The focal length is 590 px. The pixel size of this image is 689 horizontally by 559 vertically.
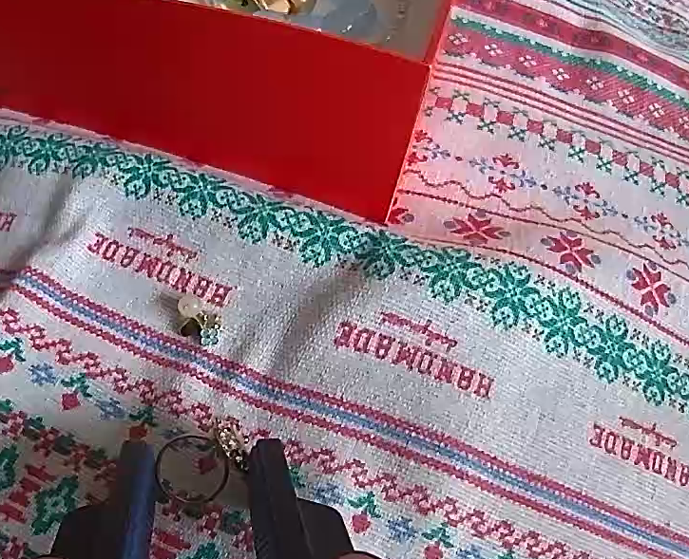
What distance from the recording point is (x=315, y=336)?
14.4 cm

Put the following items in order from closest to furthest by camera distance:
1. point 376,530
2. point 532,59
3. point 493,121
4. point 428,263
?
point 376,530, point 428,263, point 493,121, point 532,59

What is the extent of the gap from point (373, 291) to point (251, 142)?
0.054 m

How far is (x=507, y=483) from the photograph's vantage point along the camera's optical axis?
0.426ft

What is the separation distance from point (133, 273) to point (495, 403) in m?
0.099

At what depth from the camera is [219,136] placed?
0.524ft

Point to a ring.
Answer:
(191, 473)

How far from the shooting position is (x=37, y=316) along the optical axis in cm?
13.5

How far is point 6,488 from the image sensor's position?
0.368 feet

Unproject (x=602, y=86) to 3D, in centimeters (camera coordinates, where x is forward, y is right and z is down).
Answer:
(21.4, 10.9, -7.7)

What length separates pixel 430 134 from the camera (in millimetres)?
192

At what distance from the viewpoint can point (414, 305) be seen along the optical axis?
14.6 centimetres

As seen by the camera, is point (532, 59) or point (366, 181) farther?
point (532, 59)

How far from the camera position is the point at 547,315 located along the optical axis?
0.488ft

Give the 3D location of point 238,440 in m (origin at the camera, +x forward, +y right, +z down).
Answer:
(0.130, -0.024, 0.037)

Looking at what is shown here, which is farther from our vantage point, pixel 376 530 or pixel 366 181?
pixel 366 181

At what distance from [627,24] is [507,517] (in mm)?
231

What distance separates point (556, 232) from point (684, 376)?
0.058 meters
